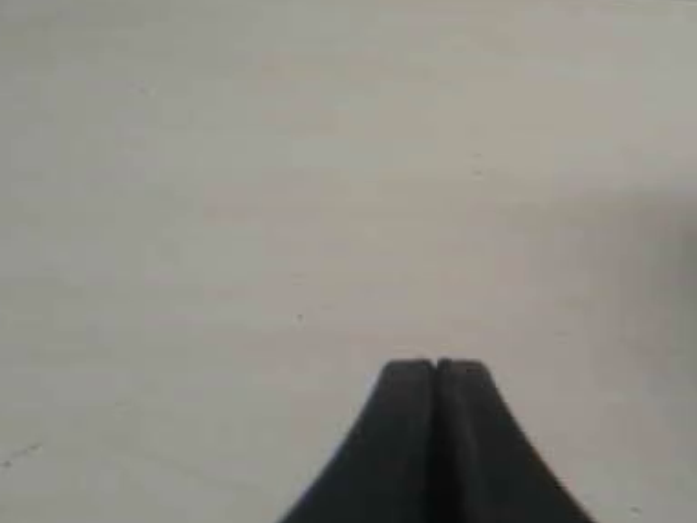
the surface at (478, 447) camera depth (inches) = 4
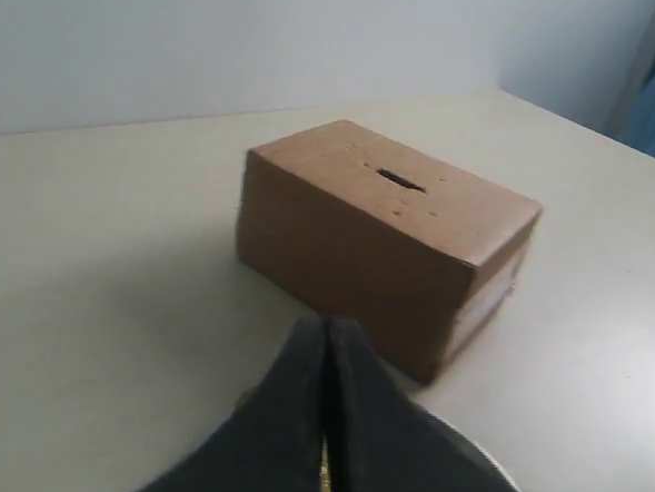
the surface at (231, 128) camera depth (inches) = 28
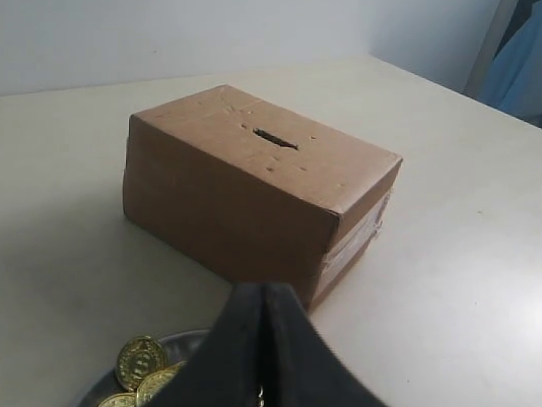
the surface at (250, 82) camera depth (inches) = 32
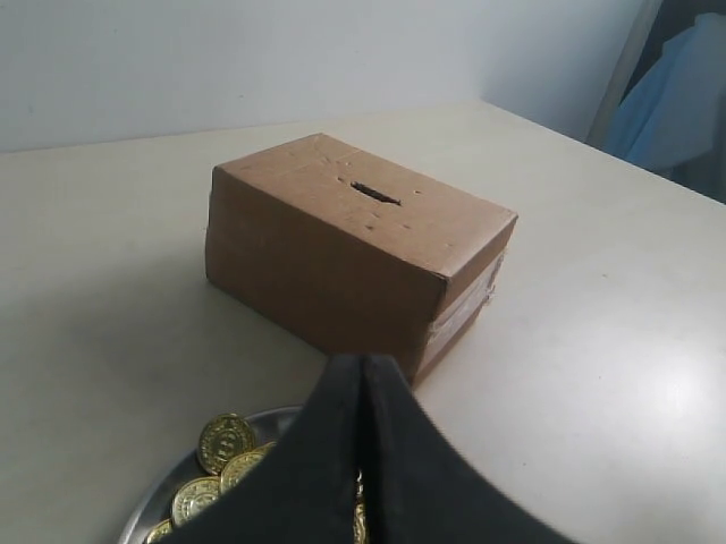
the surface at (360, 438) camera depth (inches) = 4
